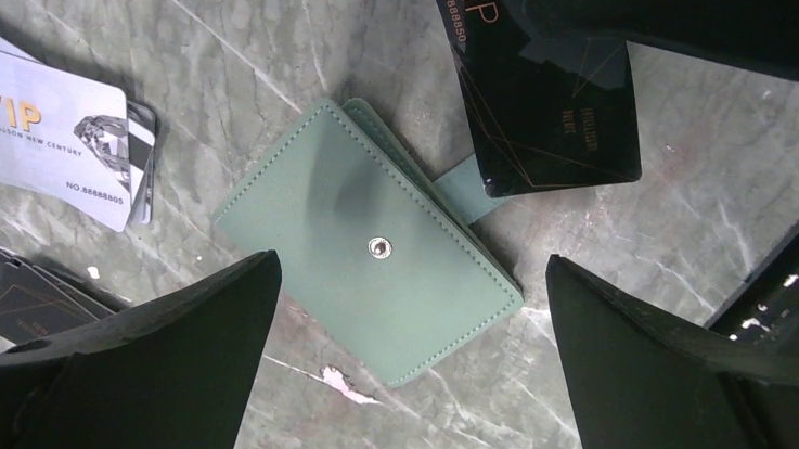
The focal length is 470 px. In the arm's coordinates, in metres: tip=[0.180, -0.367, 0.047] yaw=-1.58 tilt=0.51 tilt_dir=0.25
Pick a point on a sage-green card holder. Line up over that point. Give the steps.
Sage-green card holder: pixel (392, 276)
Where the gripper would land: (423, 232)
Gap right in the picture ≈ -0.012 m
Gap up in the picture ≈ -0.020 m
Picture right, in the arm's axes = (cos(yaw), sin(yaw)) = (cos(-1.58), sin(-1.58)) = (-0.009, -1.000)
Picture up, in the arm's axes = (-sin(yaw), cos(yaw)) = (1.000, -0.009)
Move = gap right × picture right + gap up × picture up = -0.012 × (-0.009, -1.000) + (-0.020) × (1.000, -0.009) = (-0.020, 0.012) m
Goal = tip + move = (0.180, -0.367) + (-0.020, 0.012) = (0.160, -0.355) m
Distance to move = √((-0.020)² + 0.012²) = 0.023 m
Lined up already (within 0.02 m)? 0.023 ≥ 0.02, so no
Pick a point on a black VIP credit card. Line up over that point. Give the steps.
Black VIP credit card: pixel (545, 86)
Where the gripper would land: (423, 232)
Gap right in the picture ≈ 0.039 m
Gap up in the picture ≈ 0.051 m
Picture right, in the arm's axes = (cos(yaw), sin(yaw)) = (cos(-1.58), sin(-1.58)) = (-0.009, -1.000)
Picture up, in the arm's axes = (-sin(yaw), cos(yaw)) = (1.000, -0.009)
Move = gap right × picture right + gap up × picture up = 0.039 × (-0.009, -1.000) + 0.051 × (1.000, -0.009) = (0.051, -0.039) m
Goal = tip + move = (0.180, -0.367) + (0.051, -0.039) = (0.231, -0.406) m
Distance to move = √(0.051² + (-0.039)²) = 0.064 m
Lined up already (within 0.02 m)? 0.064 ≥ 0.02, so no
